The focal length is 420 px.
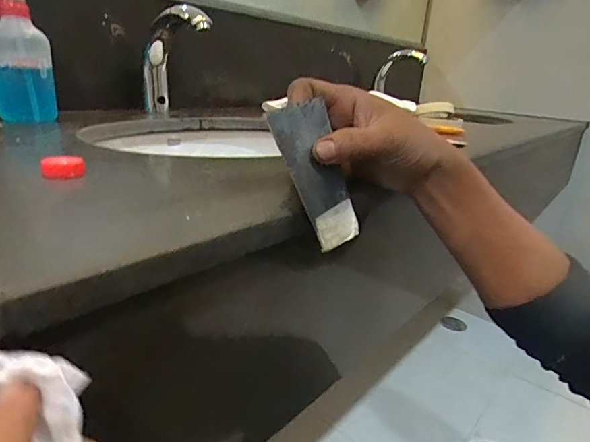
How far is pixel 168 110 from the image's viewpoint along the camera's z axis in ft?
2.479

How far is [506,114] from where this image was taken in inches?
61.15

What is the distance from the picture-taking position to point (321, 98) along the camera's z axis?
0.983ft

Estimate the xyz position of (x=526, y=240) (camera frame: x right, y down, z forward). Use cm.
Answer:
(20.1, 1.7, 36.4)

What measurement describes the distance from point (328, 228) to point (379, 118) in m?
0.091

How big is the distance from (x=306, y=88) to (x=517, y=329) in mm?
307

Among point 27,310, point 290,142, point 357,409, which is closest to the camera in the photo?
point 27,310

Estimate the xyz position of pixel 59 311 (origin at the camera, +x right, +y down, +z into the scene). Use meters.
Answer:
(-0.097, 0.038, 0.173)

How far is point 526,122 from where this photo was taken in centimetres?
139.8

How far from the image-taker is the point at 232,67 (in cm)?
107.8

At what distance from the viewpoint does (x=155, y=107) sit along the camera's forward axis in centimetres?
74.7

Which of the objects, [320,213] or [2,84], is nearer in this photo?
[320,213]

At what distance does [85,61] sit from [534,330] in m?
0.737

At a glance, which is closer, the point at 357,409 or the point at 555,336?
the point at 555,336

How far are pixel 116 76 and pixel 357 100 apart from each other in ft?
1.827

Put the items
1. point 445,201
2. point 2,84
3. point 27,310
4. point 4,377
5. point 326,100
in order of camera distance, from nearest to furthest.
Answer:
point 4,377, point 27,310, point 326,100, point 445,201, point 2,84

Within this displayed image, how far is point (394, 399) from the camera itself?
1231 millimetres

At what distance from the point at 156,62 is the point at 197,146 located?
15.2 cm

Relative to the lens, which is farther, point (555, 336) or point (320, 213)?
point (555, 336)

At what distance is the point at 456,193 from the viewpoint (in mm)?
354

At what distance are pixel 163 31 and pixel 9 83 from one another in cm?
24.7

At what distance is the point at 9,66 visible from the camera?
1.707 ft

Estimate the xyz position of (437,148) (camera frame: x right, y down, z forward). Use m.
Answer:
(0.113, -0.058, 0.333)
